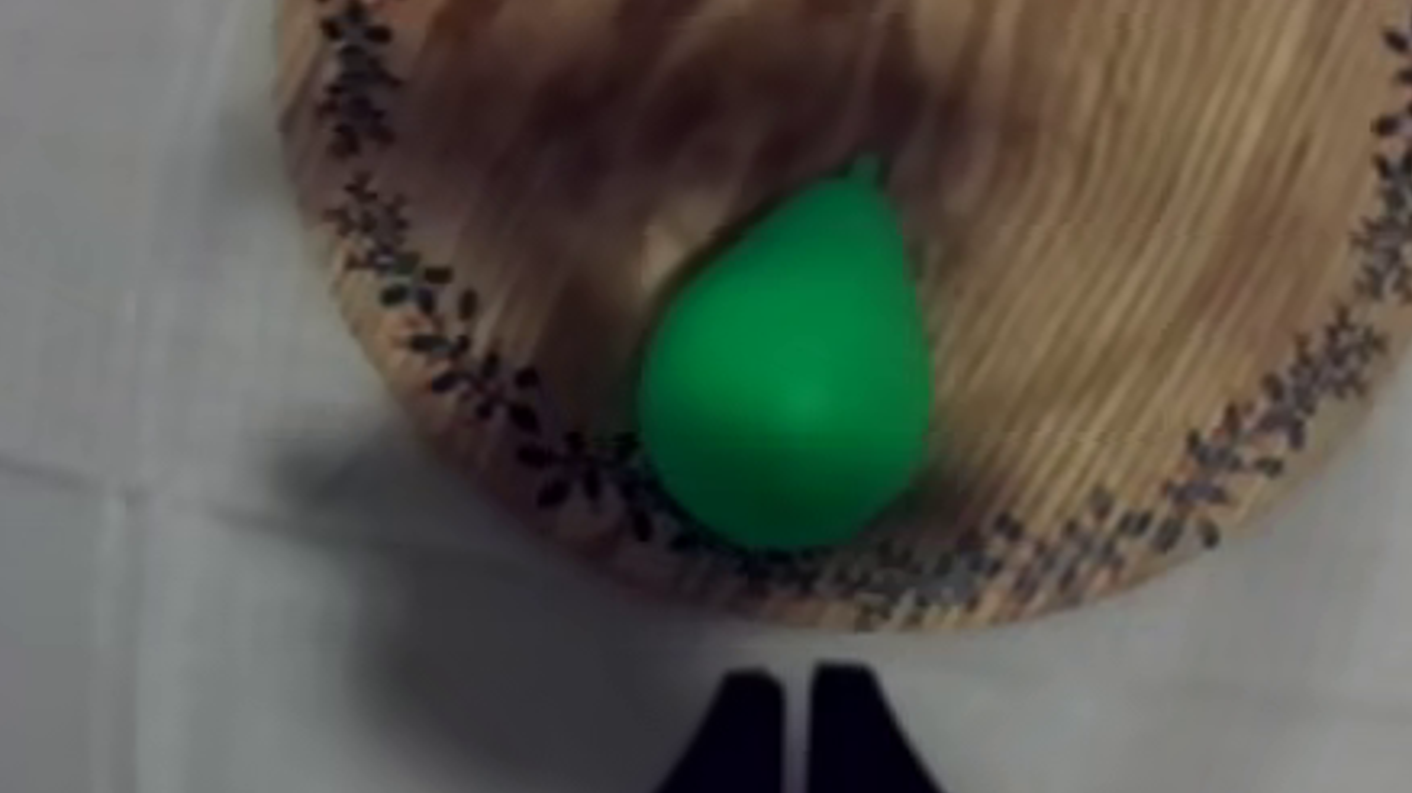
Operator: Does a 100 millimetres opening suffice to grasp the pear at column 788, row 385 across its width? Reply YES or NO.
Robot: YES
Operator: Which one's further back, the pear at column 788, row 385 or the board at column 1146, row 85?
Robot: The board
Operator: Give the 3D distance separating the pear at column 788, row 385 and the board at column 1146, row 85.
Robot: 11.9 centimetres
